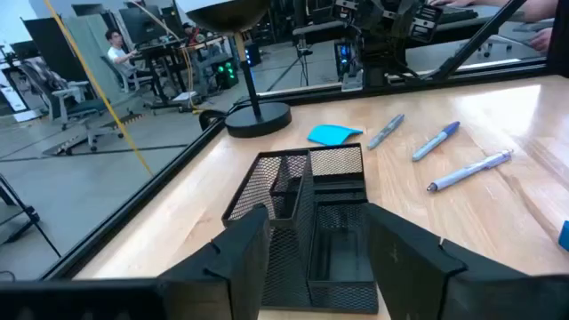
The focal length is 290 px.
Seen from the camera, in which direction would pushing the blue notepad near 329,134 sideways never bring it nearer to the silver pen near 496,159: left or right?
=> Left.
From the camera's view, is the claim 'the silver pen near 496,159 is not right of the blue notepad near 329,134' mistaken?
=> Yes.
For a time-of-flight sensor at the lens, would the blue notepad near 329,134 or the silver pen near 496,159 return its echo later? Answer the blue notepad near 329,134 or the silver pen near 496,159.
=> The blue notepad.
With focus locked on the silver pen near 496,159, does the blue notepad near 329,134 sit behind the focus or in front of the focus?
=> Behind the focus.
